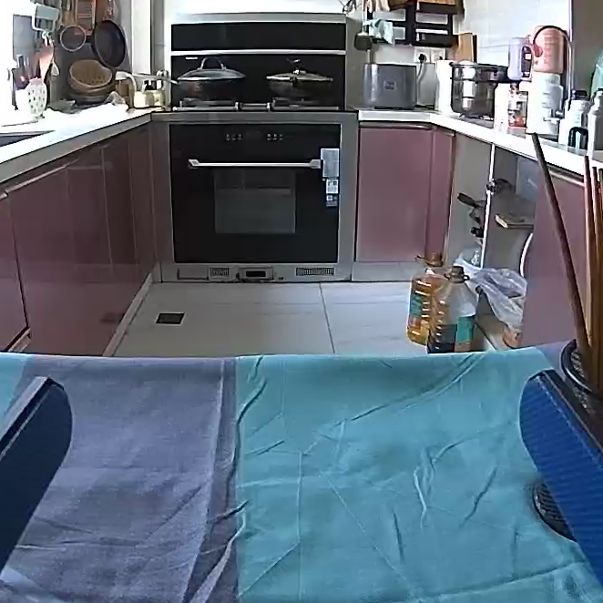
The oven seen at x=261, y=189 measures 83cm across.
